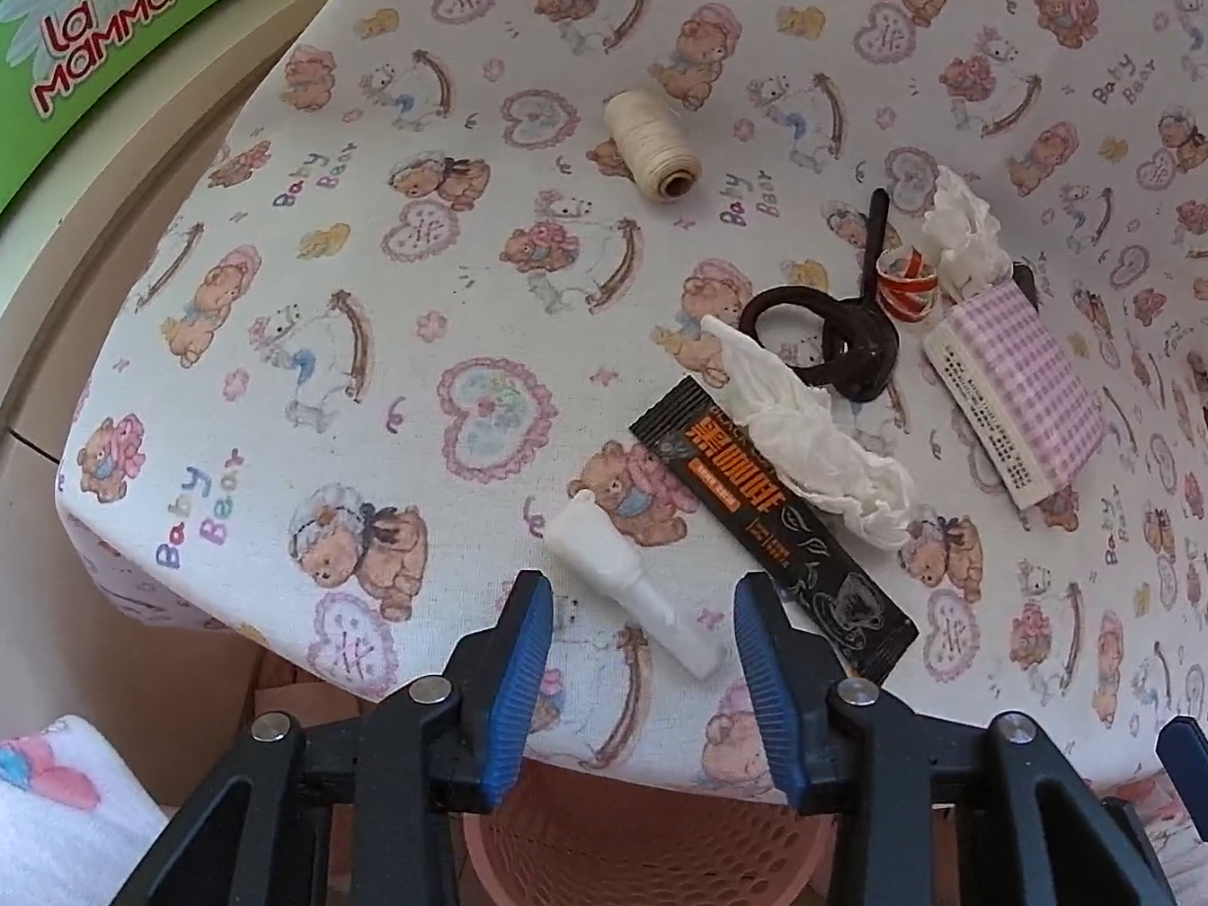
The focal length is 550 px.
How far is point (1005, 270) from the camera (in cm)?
18.8
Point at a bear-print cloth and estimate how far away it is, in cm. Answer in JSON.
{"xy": [371, 417], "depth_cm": 13.6}
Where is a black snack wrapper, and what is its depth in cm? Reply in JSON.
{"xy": [686, 430], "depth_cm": 14.5}
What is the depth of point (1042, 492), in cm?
15.0
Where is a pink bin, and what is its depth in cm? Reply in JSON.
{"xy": [621, 875], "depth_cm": 36.2}
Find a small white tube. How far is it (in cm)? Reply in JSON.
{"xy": [581, 535], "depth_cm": 12.5}
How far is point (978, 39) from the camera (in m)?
0.144
